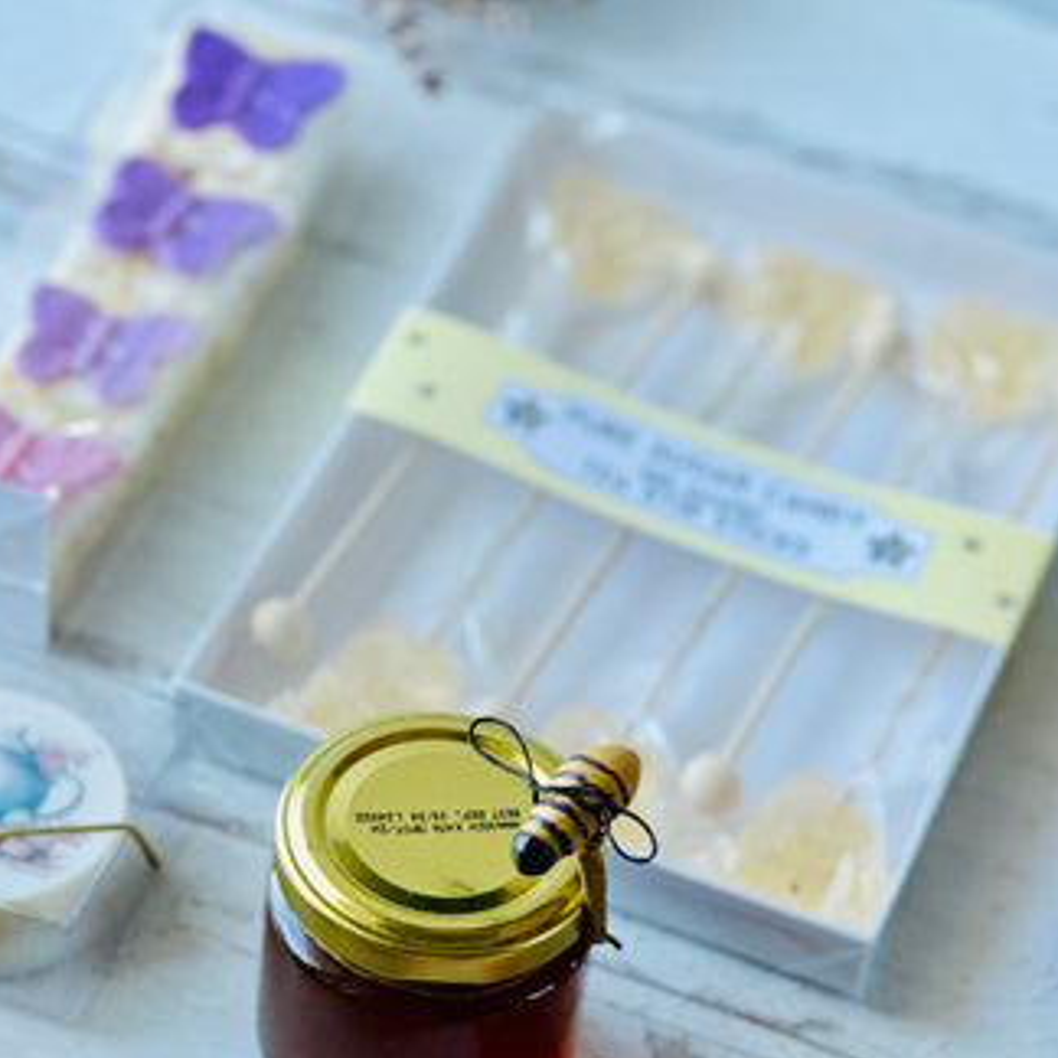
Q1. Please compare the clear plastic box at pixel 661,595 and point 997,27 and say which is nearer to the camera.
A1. The clear plastic box at pixel 661,595

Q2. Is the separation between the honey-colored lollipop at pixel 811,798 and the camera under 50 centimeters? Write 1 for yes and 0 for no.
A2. 0

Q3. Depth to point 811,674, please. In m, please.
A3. 0.765 meters

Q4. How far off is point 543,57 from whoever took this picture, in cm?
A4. 88.5 centimeters

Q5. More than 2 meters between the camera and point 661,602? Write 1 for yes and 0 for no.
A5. 0

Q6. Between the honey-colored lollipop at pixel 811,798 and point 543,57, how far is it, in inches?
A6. 8.8 inches

